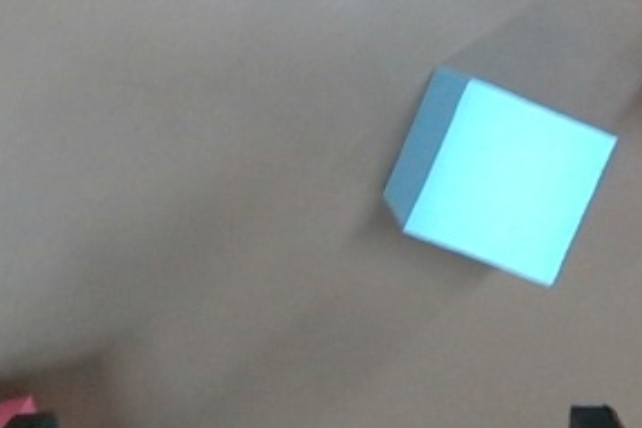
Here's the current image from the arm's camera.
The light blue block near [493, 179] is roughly 7.4 cm across.
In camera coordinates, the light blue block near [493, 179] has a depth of 31.2 cm.
